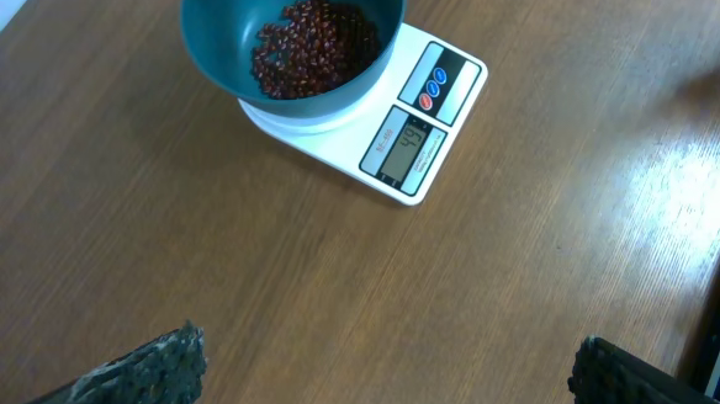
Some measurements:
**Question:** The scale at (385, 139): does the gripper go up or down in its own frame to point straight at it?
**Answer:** down

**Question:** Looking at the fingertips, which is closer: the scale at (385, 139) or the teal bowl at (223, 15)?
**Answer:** scale

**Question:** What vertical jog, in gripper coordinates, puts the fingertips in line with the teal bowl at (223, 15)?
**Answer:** up 3.0 inches

